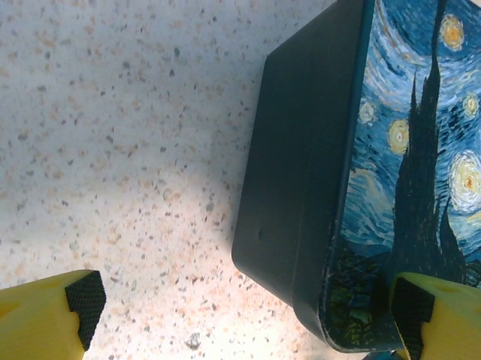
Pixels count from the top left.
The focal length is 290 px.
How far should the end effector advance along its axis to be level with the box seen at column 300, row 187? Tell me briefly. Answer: 3.1 cm in the pointing direction.
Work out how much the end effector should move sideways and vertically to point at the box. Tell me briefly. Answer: Roughly 2.1 cm to the right and 1.9 cm up.
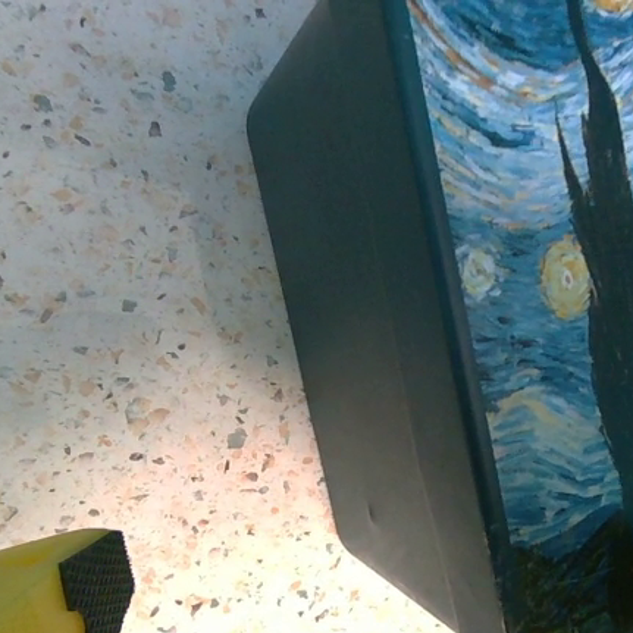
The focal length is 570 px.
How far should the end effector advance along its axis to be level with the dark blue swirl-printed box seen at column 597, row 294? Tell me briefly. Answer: 1.2 cm in the pointing direction.
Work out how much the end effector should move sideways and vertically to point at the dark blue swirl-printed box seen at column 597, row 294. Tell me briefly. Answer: Roughly 3.1 cm to the right and 4.2 cm up.
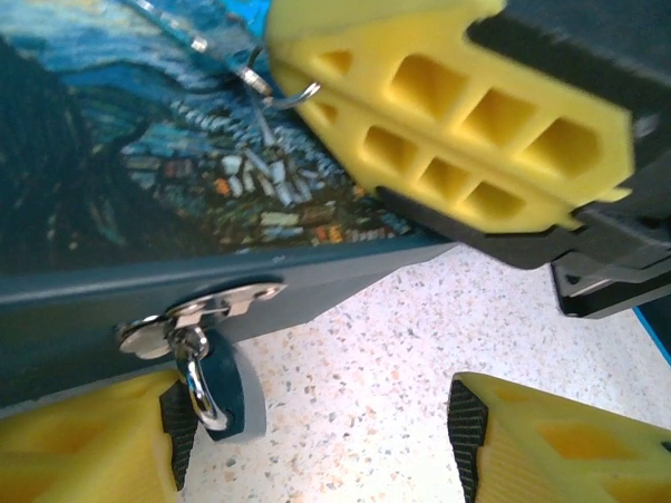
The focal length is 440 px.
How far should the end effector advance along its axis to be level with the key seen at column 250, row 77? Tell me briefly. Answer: 2.1 cm in the pointing direction.
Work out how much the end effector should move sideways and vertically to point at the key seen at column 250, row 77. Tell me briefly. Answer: Roughly 1.4 cm to the left and 6.2 cm up.
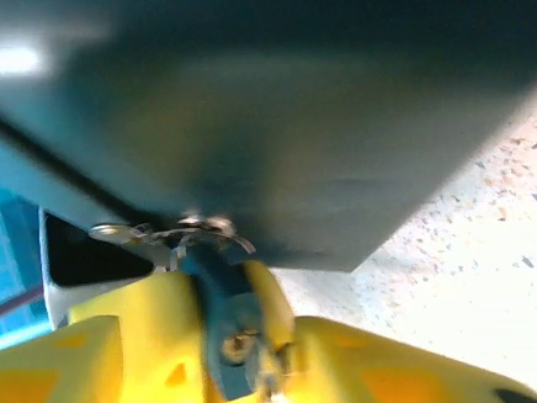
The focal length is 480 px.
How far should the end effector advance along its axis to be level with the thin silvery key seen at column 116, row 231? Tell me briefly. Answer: 2.7 cm in the pointing direction.
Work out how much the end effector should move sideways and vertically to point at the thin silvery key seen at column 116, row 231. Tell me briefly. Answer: Roughly 2.1 cm to the left and 0.6 cm up.
